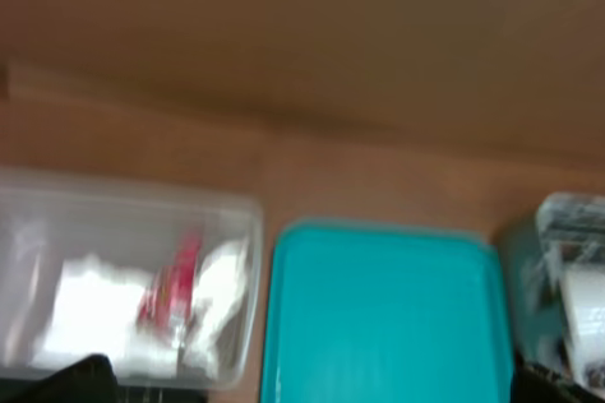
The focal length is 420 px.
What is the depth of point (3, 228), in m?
0.495
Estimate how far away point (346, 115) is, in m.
0.607
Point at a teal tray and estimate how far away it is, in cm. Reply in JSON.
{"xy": [388, 356], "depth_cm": 50.9}
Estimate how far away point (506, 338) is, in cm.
52.6
